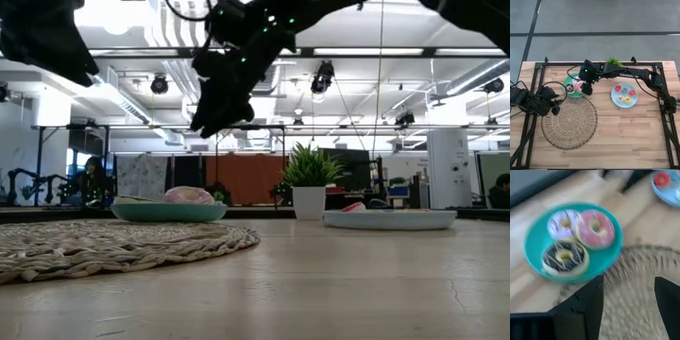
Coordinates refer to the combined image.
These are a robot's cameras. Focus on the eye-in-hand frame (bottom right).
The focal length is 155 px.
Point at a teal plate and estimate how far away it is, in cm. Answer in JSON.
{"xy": [535, 240], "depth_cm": 32.5}
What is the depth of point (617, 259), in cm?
33.2
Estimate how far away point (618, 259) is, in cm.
33.2
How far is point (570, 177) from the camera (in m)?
0.43
